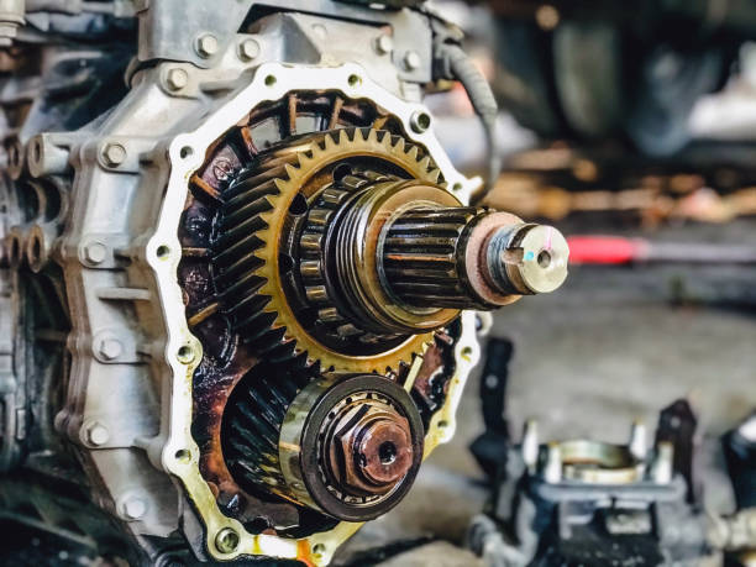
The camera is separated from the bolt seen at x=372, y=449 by 83.7 centimeters.
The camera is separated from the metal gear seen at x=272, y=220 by 84.6 centimeters.
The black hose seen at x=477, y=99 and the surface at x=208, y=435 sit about 34.1 centimeters from each other.
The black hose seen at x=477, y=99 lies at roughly 104.6 centimeters from the camera.
